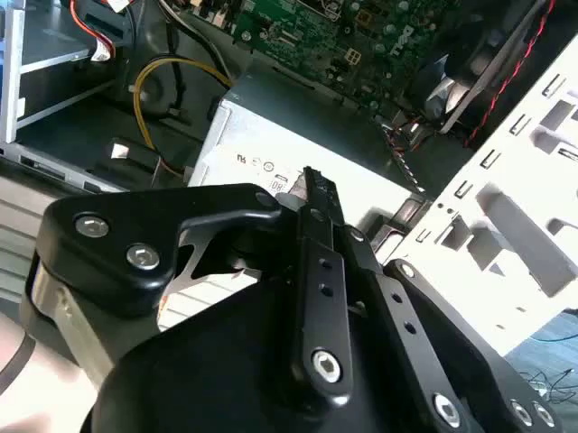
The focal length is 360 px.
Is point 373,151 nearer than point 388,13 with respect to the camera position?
Yes

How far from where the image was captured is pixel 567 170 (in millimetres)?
372

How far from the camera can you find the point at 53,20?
0.924 ft

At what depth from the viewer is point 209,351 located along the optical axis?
0.216 feet

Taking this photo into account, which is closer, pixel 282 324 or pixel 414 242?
pixel 282 324

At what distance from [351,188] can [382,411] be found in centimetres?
16.8

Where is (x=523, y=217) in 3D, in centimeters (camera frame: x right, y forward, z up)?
(23.6, 35.5, -0.4)

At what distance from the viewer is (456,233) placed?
391 millimetres

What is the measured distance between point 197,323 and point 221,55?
0.313 m

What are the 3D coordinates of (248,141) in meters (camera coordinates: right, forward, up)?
(-0.023, 0.213, 0.043)

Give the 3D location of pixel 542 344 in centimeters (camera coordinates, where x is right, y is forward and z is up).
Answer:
(125.9, 175.0, -64.7)

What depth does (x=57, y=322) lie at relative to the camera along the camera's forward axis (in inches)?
3.19

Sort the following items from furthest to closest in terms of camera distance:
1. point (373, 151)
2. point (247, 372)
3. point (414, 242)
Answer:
1. point (373, 151)
2. point (414, 242)
3. point (247, 372)

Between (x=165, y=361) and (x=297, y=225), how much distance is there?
63mm

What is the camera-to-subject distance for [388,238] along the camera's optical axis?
0.231 meters

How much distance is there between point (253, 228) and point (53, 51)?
0.738ft

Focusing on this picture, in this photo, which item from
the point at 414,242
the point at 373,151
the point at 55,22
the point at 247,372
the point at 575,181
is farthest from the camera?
the point at 575,181

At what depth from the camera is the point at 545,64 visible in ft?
0.574

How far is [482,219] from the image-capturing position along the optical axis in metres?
0.408

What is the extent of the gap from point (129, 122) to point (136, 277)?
0.306 metres

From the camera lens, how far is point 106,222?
80 millimetres

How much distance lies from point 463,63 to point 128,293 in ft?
0.742
